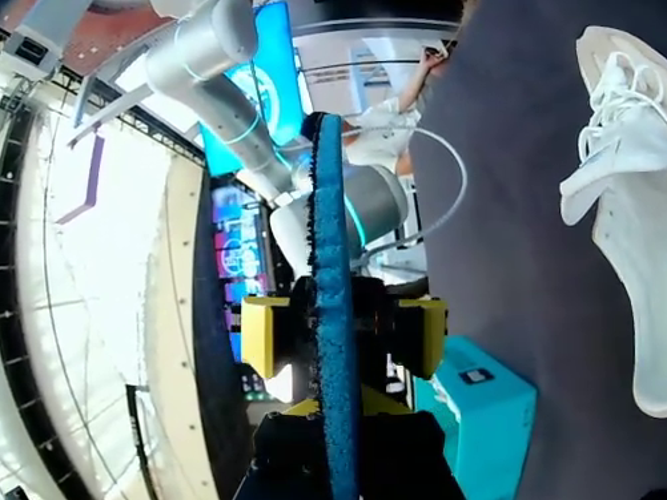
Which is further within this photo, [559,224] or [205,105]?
[205,105]

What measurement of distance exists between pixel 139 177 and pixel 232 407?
5.244 meters

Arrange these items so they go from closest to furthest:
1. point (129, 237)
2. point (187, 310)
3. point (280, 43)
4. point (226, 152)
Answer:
point (280, 43) → point (226, 152) → point (129, 237) → point (187, 310)

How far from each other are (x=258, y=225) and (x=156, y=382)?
13.259 feet

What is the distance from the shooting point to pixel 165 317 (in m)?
4.628

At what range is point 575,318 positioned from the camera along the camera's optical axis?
0.241m

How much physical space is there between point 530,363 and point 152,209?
594.4 cm

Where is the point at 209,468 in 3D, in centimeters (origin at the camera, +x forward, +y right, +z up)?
(381.4, -250.5, -410.1)

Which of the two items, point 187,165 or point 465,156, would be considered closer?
point 465,156

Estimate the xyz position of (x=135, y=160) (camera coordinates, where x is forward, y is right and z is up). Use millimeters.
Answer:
(4173, -3750, 1787)

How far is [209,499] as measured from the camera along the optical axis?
11.557ft

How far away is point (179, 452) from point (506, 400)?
6.029 meters

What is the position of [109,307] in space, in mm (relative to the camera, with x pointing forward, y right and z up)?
(3687, -3920, -871)

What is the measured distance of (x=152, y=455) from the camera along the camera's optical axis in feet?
11.547

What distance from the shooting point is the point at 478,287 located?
21.54 inches

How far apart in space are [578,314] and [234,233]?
652.2 centimetres

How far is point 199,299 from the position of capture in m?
5.455

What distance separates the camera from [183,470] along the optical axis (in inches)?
144.62

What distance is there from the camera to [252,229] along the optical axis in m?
6.255

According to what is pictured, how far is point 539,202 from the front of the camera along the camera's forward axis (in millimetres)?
306

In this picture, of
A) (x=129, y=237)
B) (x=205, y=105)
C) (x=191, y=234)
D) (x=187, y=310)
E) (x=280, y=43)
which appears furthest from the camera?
(x=191, y=234)

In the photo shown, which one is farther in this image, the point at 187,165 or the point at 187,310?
the point at 187,165

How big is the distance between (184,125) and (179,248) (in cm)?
265.9
